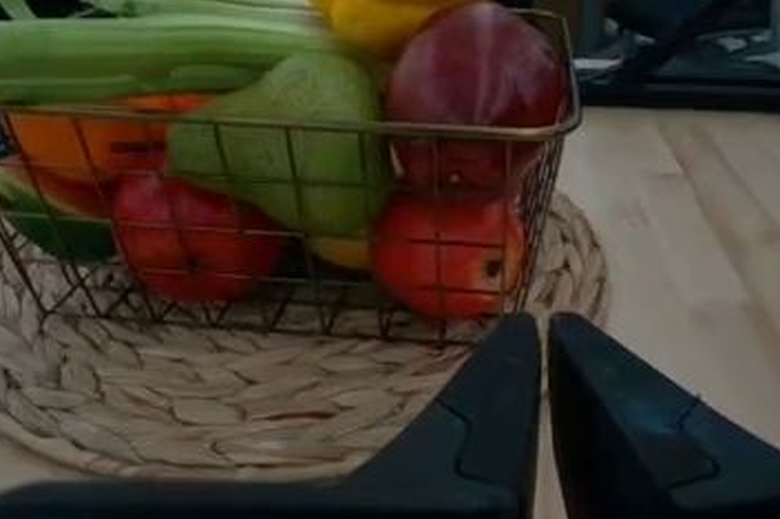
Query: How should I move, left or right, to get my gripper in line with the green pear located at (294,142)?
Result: Left, no doubt.
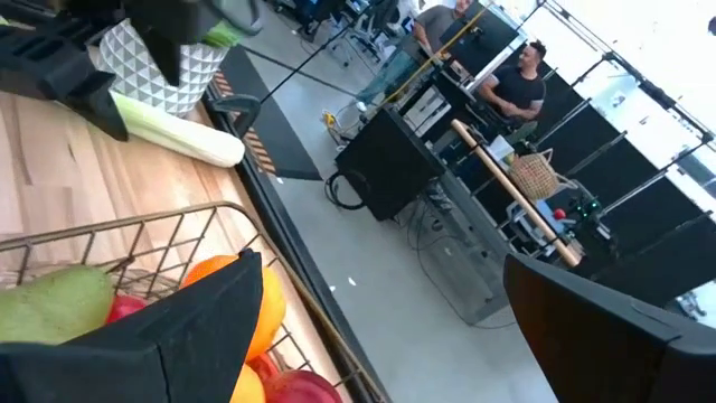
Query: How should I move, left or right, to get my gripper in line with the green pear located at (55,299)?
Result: Left, no doubt.
